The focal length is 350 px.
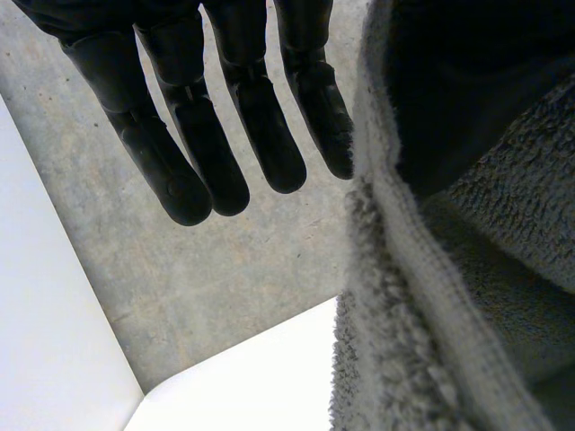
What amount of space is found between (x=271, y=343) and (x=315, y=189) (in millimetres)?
287

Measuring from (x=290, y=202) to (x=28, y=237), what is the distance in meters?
0.419

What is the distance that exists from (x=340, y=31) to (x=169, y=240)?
0.509 metres

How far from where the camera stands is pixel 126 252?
2.076 feet

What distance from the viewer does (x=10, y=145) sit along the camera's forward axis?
575 mm

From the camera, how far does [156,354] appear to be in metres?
0.637

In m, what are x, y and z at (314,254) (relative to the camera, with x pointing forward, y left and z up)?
(0.666, -0.048, -0.068)

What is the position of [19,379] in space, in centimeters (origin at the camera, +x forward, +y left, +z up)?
(40.6, 31.2, -18.7)

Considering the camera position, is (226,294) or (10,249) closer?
(10,249)

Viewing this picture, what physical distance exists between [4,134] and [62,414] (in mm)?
449

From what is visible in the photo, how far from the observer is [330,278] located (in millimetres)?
669

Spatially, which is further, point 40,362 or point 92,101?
point 92,101

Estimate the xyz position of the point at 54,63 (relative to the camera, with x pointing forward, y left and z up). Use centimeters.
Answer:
(62.1, 41.6, 27.6)

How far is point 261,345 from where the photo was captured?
0.592 meters

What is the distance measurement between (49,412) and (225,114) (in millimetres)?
514

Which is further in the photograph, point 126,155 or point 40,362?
point 126,155

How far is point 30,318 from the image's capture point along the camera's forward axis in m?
0.457

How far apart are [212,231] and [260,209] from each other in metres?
0.096

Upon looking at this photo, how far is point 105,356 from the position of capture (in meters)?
0.565

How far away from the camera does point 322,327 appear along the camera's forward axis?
1.802ft

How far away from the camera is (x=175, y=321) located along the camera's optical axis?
0.641 meters
